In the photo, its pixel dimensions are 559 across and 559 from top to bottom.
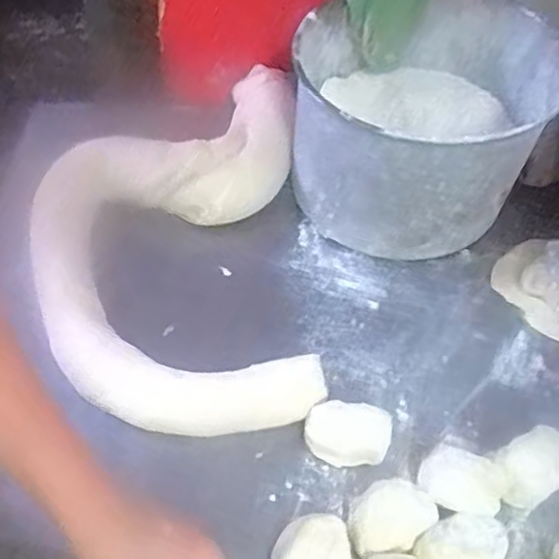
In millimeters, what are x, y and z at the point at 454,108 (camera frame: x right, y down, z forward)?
(161, -158, 638)

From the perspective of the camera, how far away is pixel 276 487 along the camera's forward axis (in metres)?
0.457

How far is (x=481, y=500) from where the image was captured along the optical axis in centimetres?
43.6

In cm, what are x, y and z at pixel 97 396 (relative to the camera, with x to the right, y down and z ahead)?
(-14.3, 9.2, 47.7)

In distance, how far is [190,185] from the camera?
1.919 feet

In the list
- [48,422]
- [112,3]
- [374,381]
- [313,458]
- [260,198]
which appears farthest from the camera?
[112,3]

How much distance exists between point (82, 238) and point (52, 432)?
0.262m

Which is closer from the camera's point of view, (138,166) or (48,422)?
(48,422)

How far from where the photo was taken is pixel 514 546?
0.444m

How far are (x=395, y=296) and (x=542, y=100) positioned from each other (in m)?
0.202

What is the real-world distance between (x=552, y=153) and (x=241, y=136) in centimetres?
27.5

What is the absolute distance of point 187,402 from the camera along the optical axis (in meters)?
0.475

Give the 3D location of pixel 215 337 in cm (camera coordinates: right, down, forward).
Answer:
(-5.5, 5.0, 53.8)

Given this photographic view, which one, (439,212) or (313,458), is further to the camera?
(439,212)

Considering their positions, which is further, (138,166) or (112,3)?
(112,3)

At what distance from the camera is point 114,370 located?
19.00 inches

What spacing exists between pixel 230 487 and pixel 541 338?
28.7 centimetres

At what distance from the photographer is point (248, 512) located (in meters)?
0.446

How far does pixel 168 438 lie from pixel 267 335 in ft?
0.414

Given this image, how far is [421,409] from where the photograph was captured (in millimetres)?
507

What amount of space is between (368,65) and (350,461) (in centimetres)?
38.2

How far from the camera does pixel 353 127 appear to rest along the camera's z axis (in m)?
0.496

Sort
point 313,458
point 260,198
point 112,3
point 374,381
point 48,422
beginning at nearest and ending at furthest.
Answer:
1. point 48,422
2. point 313,458
3. point 374,381
4. point 260,198
5. point 112,3
